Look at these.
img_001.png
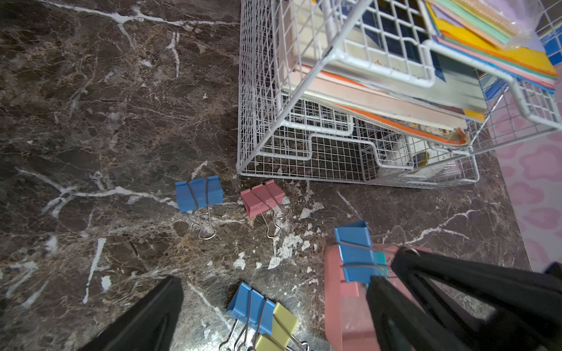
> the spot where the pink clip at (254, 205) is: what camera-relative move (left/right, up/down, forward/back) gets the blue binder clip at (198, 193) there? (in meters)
Right by 0.062 m, down by 0.016 m, forward by 0.017 m.
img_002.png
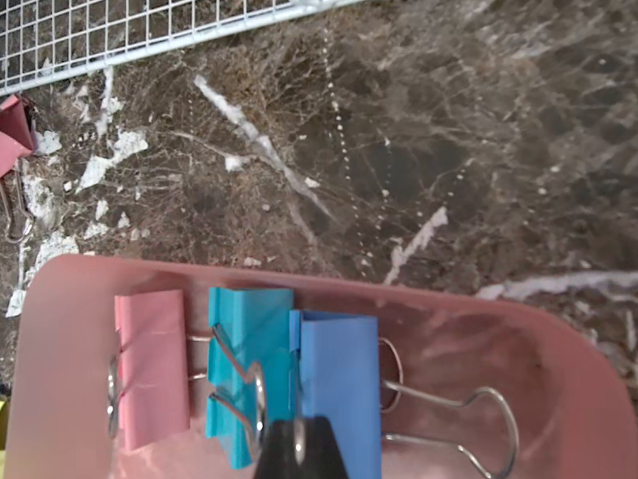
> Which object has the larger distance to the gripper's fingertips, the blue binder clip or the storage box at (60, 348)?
The storage box.
